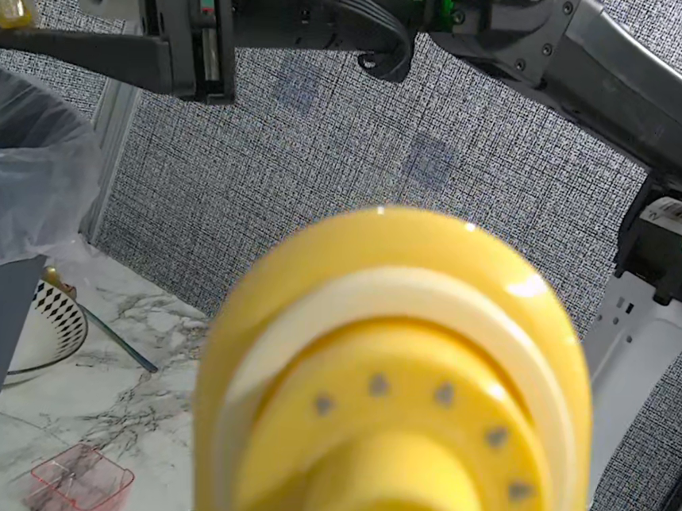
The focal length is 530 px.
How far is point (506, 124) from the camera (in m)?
0.716
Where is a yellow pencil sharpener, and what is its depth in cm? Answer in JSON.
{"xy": [390, 414], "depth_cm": 5.7}
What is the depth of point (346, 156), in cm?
77.5
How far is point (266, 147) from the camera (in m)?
0.800
